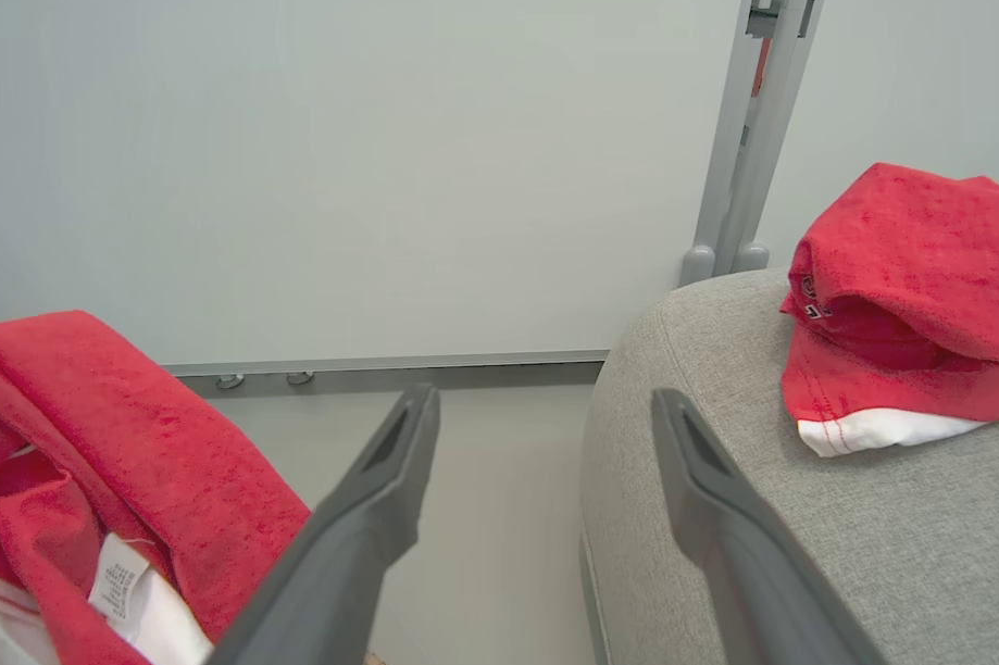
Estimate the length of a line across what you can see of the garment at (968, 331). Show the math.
Actual size ≈ 11.1 cm
Edges: (967, 179), (970, 429)
Size in pixels = √((970 − 967)² + (429 − 179)²) = 250 px
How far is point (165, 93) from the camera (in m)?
0.524
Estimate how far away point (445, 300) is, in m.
0.693
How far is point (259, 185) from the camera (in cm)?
58.9
